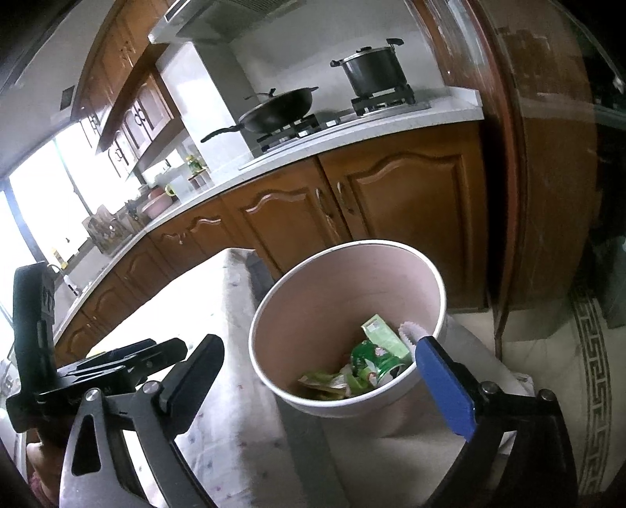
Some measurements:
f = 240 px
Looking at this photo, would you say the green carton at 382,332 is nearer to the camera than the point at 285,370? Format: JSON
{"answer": false}
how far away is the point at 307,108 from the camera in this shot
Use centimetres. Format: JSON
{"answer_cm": 81.7}
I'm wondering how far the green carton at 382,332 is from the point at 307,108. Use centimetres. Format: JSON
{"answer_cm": 89.6}
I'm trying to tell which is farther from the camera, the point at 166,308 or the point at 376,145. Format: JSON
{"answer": "point at 376,145"}
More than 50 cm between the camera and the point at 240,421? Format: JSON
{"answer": false}
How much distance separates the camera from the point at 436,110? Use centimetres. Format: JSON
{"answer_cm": 43.6}
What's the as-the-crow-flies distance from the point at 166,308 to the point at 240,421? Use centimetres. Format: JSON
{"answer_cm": 36.9}
